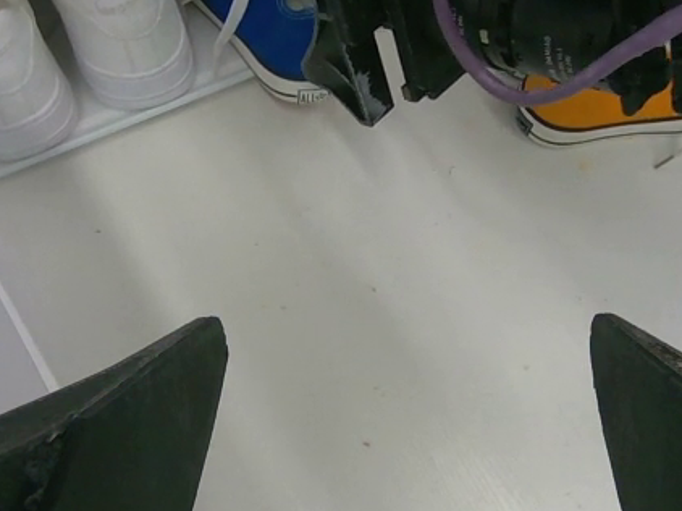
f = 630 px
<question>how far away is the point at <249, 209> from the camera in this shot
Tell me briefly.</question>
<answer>The point at <249, 209> has a depth from the camera of 18.0 inches.</answer>
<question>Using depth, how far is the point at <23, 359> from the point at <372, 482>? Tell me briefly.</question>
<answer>Measured in 3D, the distance from the point at <23, 359> to the point at <372, 482> is 8.9 inches.</answer>
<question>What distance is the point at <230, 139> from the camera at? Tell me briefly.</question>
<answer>The z-distance from the camera to the point at <230, 139> is 18.8 inches.</answer>
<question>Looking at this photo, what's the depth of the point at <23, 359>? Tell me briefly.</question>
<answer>The range from the camera to the point at <23, 359> is 16.0 inches.</answer>
